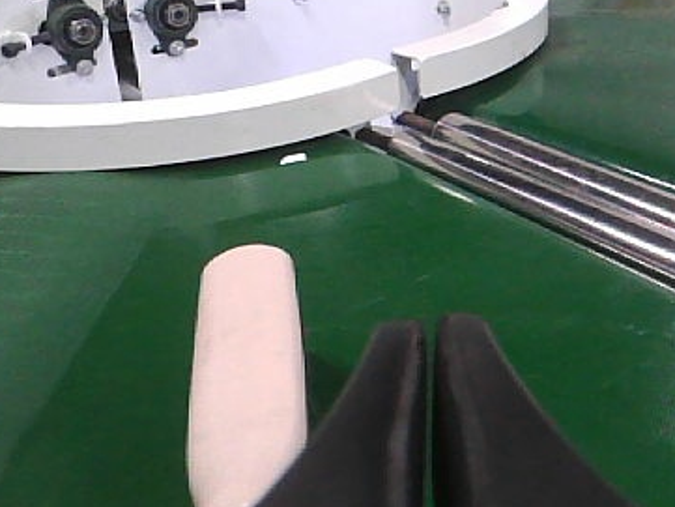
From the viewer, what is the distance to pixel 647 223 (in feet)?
1.668

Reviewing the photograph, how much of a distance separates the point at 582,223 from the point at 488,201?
6.2cm

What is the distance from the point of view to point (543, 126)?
66.3 centimetres

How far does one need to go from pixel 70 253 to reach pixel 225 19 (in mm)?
654

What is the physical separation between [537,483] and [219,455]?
0.213 m

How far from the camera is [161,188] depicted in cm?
59.1

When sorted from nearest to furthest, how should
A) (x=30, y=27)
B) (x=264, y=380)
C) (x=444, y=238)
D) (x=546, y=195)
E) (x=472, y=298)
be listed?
1. (x=264, y=380)
2. (x=472, y=298)
3. (x=444, y=238)
4. (x=546, y=195)
5. (x=30, y=27)

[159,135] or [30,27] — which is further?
[30,27]

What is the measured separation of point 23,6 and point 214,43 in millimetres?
226

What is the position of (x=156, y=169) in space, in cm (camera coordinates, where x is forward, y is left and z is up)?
(61.5, 11.8, 5.6)

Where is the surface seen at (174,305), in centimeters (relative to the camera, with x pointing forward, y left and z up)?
(47.3, 8.0, -2.5)

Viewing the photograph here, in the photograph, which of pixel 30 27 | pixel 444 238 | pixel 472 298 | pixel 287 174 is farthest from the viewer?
pixel 30 27

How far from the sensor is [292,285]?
0.376m

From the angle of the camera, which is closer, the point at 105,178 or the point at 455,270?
the point at 455,270

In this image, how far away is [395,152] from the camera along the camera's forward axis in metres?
0.630

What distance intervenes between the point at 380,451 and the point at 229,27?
3.564 feet

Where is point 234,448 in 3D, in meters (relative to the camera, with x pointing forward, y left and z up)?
(0.284, 0.030, -0.057)

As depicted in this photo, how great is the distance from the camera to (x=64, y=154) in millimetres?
610

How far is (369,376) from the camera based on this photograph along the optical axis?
105 mm

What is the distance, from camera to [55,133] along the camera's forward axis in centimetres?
60.4

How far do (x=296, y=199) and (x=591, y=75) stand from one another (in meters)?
0.319

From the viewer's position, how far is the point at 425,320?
1.443ft

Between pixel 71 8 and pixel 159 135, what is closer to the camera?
pixel 159 135
